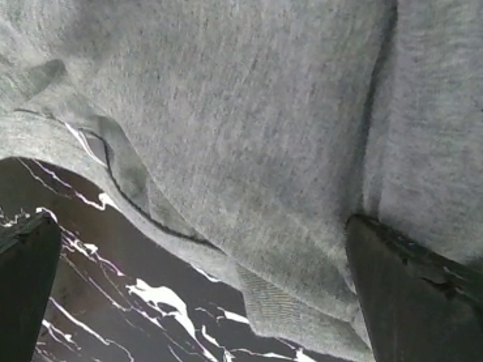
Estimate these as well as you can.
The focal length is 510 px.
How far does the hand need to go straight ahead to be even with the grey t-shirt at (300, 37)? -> 18 millimetres
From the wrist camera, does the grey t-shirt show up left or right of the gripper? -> Right
